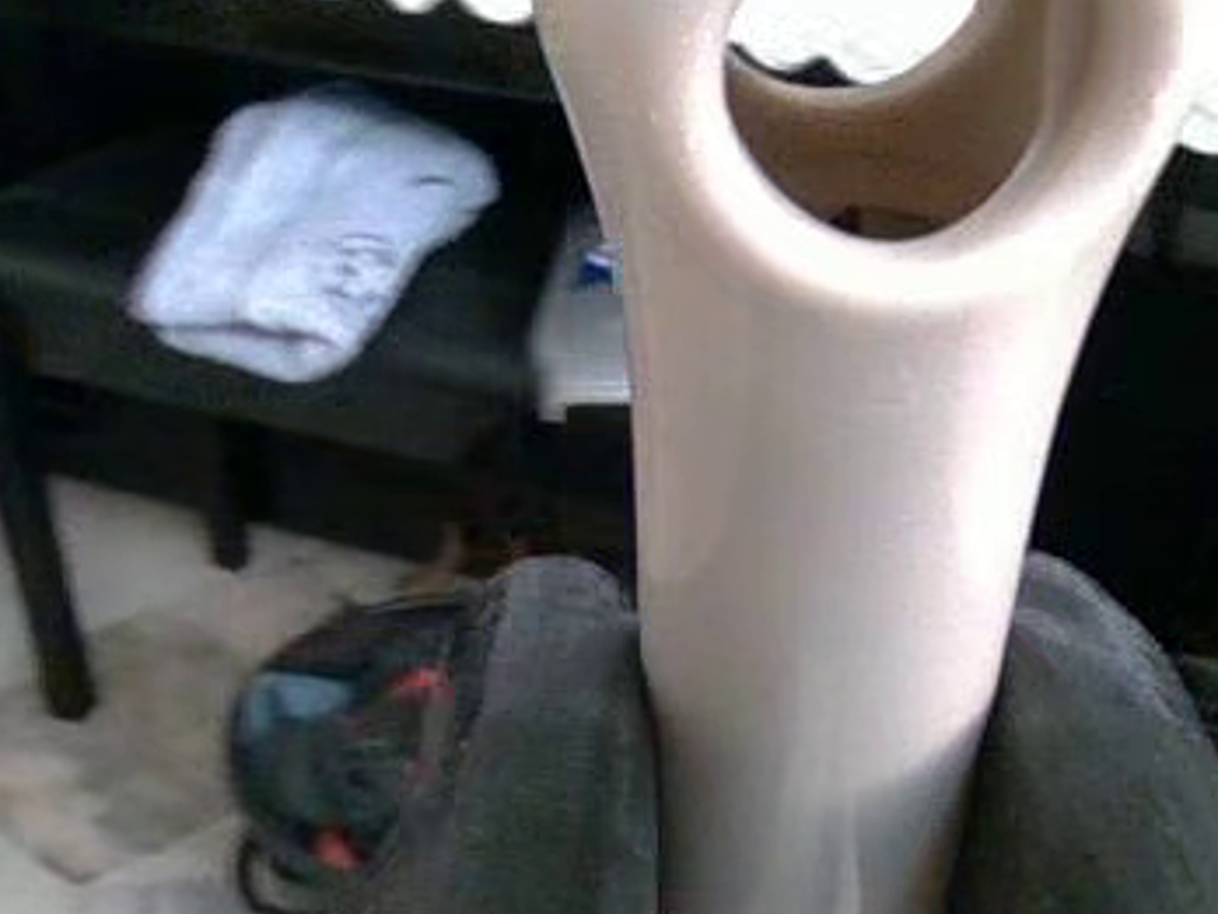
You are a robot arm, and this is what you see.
<question>The white garment at <323, 197> stays put while the curved white dustpan handle is moved to it. Is that move closer to the camera or farther from the camera?</question>
<answer>farther</answer>
<question>In relation to the curved white dustpan handle, is the white garment at <323, 197> right or left in the image?</question>
<answer>left</answer>
<question>Relative to where the curved white dustpan handle is in the frame, is the white garment at <323, 197> up or down?</question>
<answer>up</answer>
<question>Can you tell me if the white garment at <323, 197> is too wide for a gripper that opens to 100 millimetres?</question>
<answer>yes</answer>
